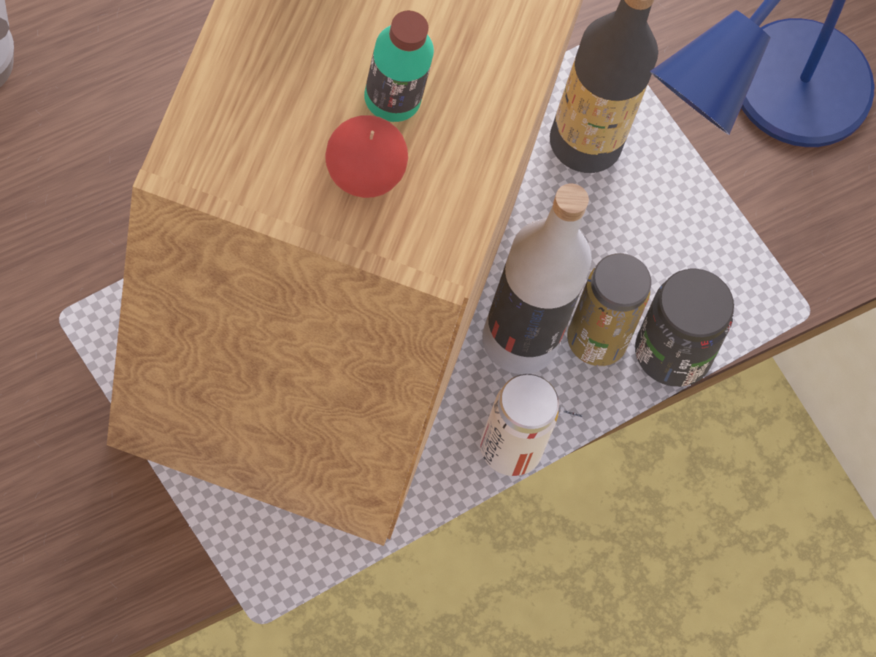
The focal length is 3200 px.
Q1. Distance, the bottle at [399, 68] to the jar at [520, 425], in metres?
A1. 0.53 m

Q2. Distance, the spot at pixel [369, 66] to the spot at pixel [690, 350], in metres?
A2. 0.57 m

Q3. Distance, the spot at pixel [550, 407] to the spot at pixel [445, 242], in metres?
A3. 0.44 m

